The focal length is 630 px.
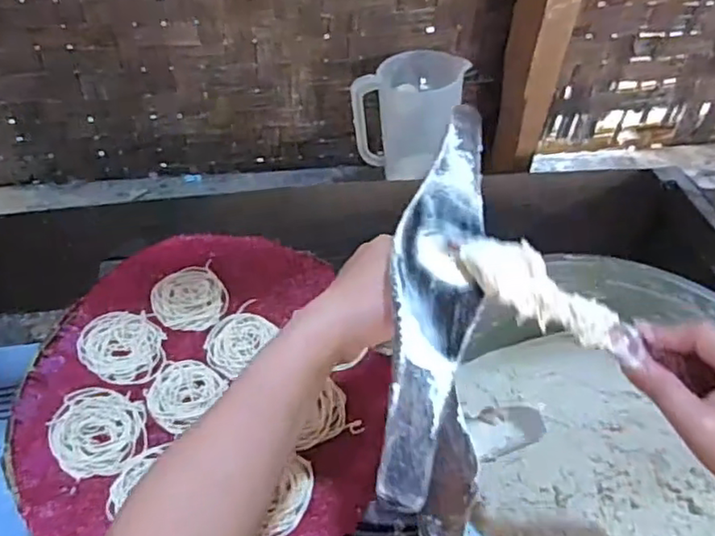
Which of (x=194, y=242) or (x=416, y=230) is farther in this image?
(x=194, y=242)

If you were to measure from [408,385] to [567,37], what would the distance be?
23.69 inches

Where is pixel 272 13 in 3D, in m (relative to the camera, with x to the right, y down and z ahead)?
(-0.106, -0.315, 0.779)

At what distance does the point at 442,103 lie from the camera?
0.836 metres

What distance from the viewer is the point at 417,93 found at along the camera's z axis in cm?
83.3

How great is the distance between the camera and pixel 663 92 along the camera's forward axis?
980 millimetres

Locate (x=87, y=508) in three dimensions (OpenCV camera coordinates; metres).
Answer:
(-0.210, 0.187, 0.482)

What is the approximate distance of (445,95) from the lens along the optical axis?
82.7 centimetres

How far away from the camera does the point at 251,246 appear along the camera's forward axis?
0.656m

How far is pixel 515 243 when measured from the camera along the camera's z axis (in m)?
0.373

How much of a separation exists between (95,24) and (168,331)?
1.331 ft

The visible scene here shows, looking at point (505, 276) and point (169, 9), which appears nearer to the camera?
point (505, 276)

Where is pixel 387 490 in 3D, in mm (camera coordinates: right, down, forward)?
(13, 96, 271)

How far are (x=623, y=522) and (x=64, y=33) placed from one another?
0.829 meters

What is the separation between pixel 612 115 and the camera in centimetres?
101.0

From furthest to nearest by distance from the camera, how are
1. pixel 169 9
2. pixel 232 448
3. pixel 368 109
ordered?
pixel 368 109, pixel 169 9, pixel 232 448

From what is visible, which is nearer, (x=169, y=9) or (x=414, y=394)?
(x=414, y=394)

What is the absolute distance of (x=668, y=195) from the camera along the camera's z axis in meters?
0.851

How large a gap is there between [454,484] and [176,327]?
310 mm

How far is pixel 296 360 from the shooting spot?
37.3cm

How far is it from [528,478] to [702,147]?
70.1 centimetres

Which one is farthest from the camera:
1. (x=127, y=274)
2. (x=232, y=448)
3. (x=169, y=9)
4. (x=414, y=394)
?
(x=169, y=9)

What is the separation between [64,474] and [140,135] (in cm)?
52.4
